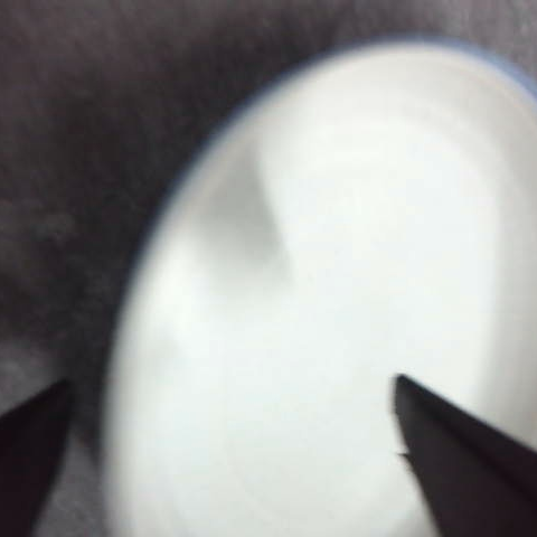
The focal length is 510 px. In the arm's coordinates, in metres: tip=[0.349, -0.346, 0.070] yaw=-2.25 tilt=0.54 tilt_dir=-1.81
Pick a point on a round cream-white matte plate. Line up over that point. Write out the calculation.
Round cream-white matte plate: pixel (377, 226)
Spot straight below the gripper: (178, 349)
Offset right in the picture: about 0.079 m
Offset up in the picture: about 0.036 m
Picture right, in the arm's axes = (cos(yaw), sin(yaw)) = (cos(-2.25), sin(-2.25)) = (-0.628, -0.778)
Picture up, in the arm's axes = (-sin(yaw), cos(yaw)) = (0.778, -0.628)
Move = offset right * picture right + offset up * picture up = 0.079 * (-0.628, -0.778) + 0.036 * (0.778, -0.628) = (-0.022, -0.084) m
Target = tip + move = (0.349, -0.346) + (-0.022, -0.084) = (0.327, -0.430) m
Distance to move = sqrt((-0.022)^2 + (-0.084)^2) = 0.087 m
Lined up already (within 0.02 m)? 0.087 >= 0.02, so no
